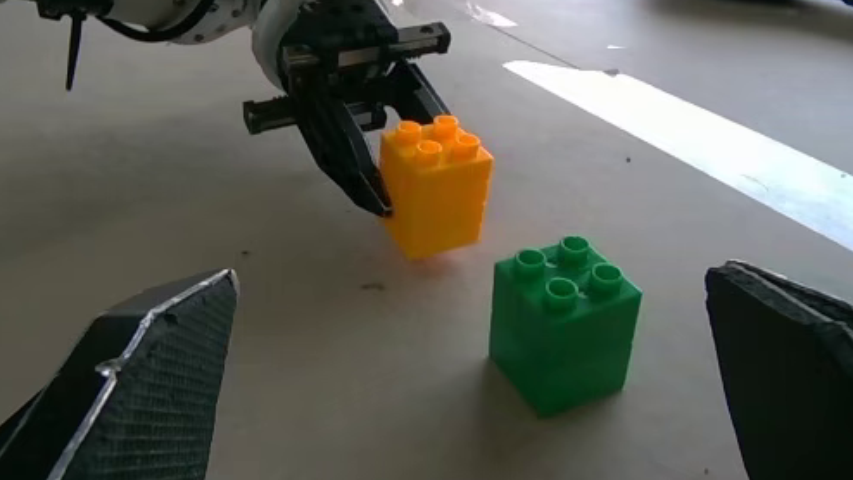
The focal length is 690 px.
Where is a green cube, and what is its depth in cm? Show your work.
Position in the image: (567, 308)
Edges: (493, 321), (634, 331)
Span in the image = sqrt((634 - 493)**2 + (331 - 321)**2) = 141 px
Physical span ~ 4.1 cm
Depth = focal length * physical span / span in the image = 690 * 4.1 / 141 = 20.1 cm
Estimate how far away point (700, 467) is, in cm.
18.4
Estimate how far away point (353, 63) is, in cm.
28.5
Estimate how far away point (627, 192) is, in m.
0.30
